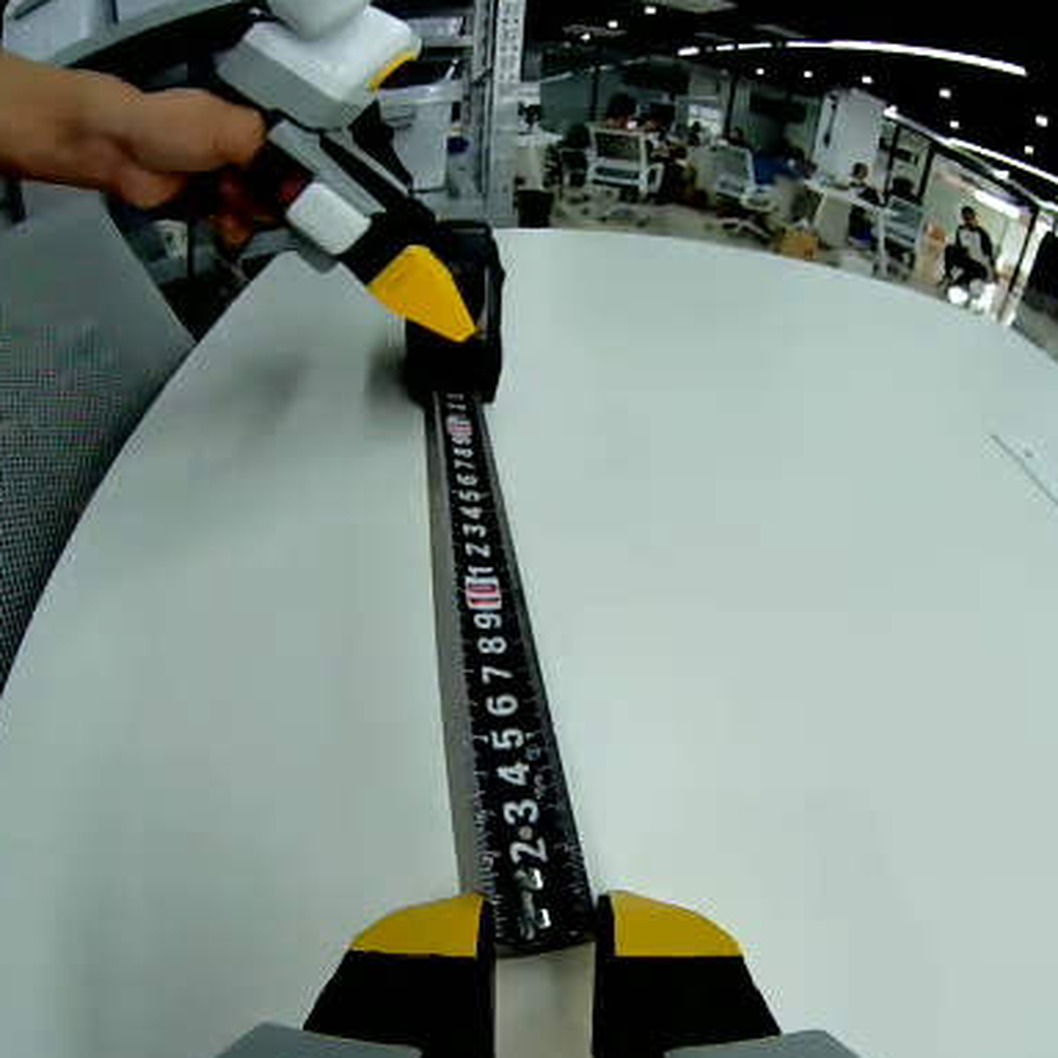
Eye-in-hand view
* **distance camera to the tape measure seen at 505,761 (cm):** 13.7
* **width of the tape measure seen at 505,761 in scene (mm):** 25
